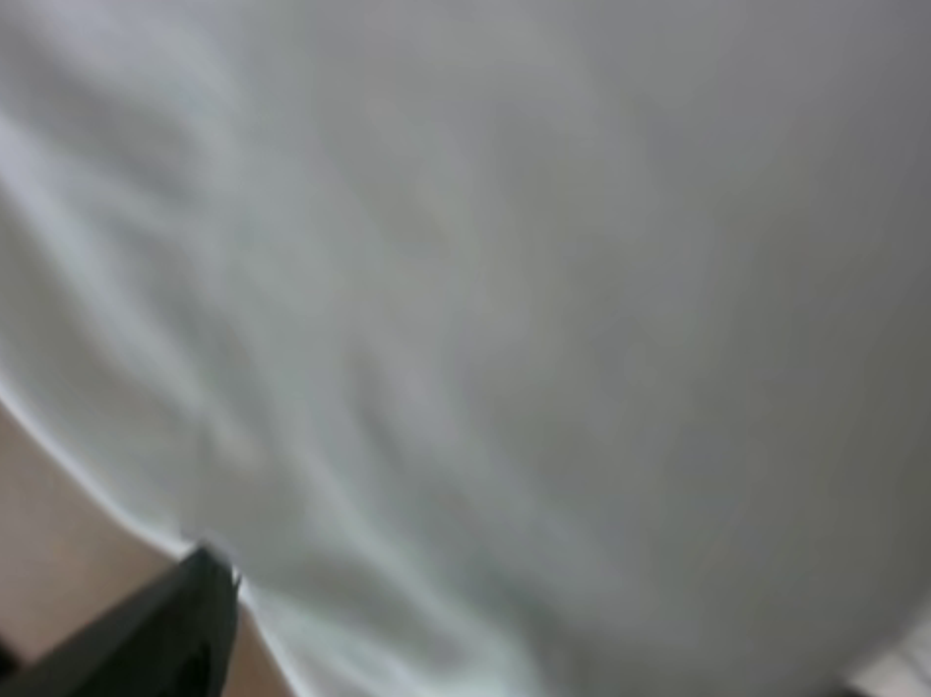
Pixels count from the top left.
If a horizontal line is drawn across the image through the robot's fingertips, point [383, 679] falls below it.
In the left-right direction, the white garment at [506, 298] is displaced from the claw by 0.011 m right.
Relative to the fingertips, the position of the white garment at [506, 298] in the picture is higher.
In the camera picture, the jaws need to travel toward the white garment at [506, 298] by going up.
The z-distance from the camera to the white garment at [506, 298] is 0.088 m.
